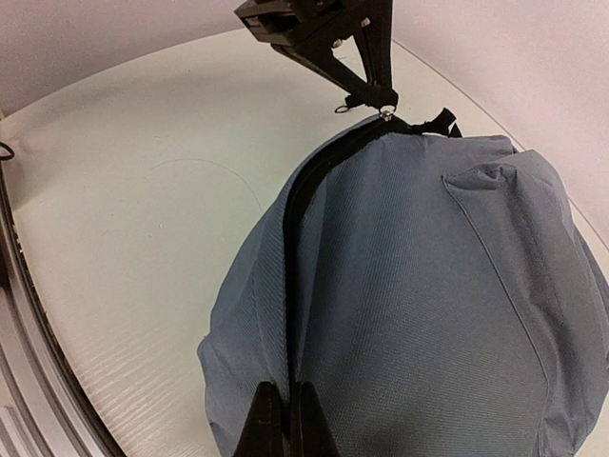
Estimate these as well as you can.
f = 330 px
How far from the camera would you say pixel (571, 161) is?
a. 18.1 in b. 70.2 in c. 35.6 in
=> a
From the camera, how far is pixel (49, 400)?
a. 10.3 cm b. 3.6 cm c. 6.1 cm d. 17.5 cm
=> d
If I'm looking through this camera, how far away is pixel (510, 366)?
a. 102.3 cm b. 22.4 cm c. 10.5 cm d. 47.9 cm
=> b
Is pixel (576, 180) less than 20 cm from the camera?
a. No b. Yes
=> a
